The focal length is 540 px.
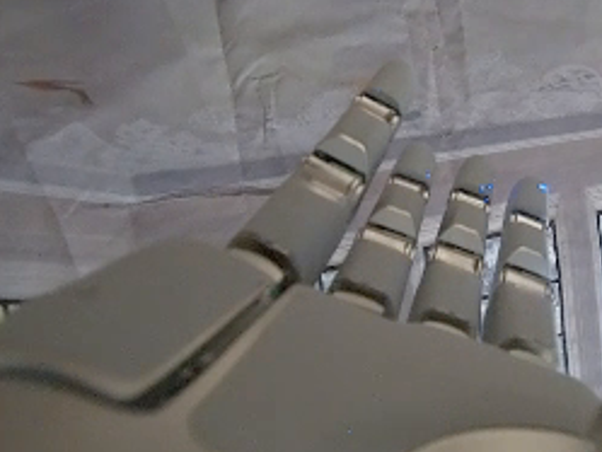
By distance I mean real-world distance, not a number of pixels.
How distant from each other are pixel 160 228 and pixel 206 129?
0.340 feet

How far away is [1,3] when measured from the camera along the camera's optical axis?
1.993 feet

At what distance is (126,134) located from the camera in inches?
24.22

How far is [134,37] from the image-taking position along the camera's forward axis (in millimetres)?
611

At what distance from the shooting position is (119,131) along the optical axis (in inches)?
24.21

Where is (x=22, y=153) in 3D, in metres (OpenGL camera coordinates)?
(-0.243, 0.066, -0.616)

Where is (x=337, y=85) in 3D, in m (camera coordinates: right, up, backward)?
(0.044, 0.145, -0.615)

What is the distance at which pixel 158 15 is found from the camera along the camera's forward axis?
610 mm

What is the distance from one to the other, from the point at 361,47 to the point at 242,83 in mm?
132

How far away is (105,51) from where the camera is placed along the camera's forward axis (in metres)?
0.611

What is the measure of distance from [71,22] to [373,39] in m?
0.290

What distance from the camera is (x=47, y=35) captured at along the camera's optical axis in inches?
23.99

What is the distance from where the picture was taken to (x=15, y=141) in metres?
0.615

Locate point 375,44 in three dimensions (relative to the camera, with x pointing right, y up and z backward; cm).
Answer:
(8.7, 19.2, -61.5)

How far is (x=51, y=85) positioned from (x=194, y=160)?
0.137 meters

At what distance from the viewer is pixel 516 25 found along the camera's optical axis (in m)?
0.615

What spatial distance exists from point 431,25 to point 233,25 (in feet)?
0.711

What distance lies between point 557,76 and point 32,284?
1.972 feet
